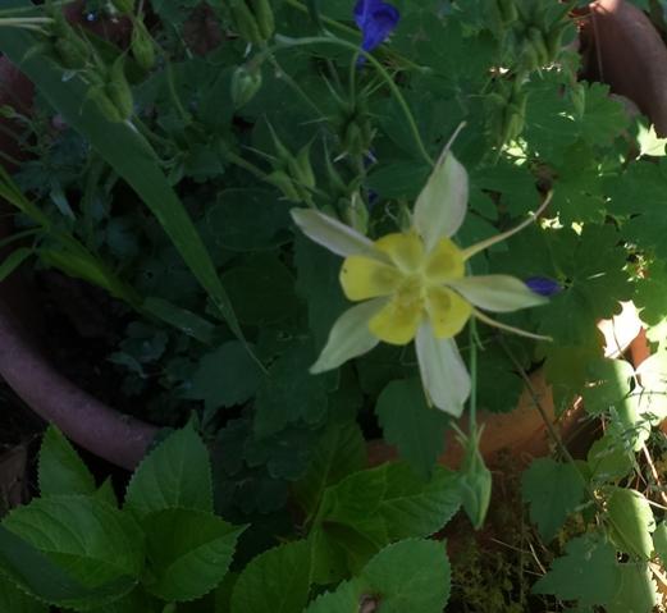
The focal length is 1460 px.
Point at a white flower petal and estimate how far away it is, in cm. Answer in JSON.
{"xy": [442, 201], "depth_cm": 37.0}
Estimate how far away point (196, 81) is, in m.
0.510
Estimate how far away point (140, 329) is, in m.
0.583
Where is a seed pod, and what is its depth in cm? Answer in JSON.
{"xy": [119, 88], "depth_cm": 39.7}
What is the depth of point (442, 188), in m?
0.367
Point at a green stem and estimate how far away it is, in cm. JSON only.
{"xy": [374, 64], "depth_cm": 40.0}
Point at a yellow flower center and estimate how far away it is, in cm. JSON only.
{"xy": [409, 287], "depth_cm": 38.2}
